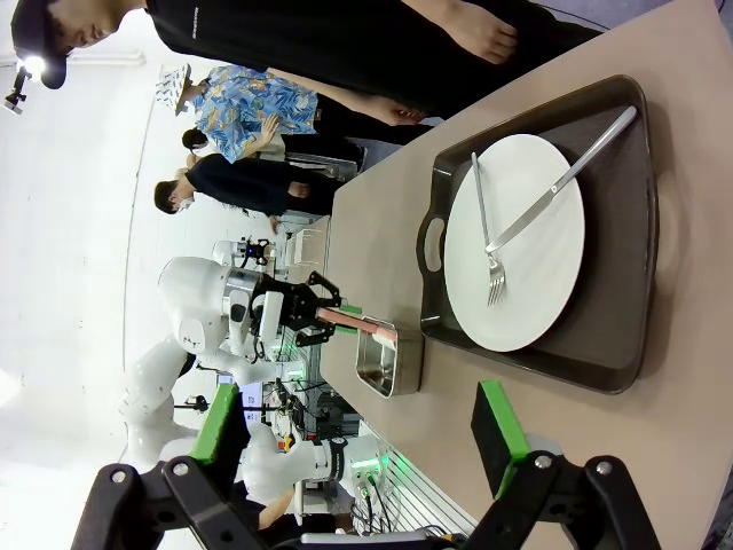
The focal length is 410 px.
point (x=142, y=147) distance from lens: 13.7 feet
point (x=45, y=512) distance from lens: 11.5 feet
point (x=670, y=130) distance from lens: 0.9 feet
point (x=117, y=221) distance from lens: 13.5 feet
point (x=383, y=519) distance from lens: 3.6 feet
point (x=108, y=393) distance from lens: 13.4 feet
point (x=142, y=147)–point (x=45, y=512) distance: 15.7 feet
point (x=108, y=393)–point (x=117, y=221) distance: 6.5 feet
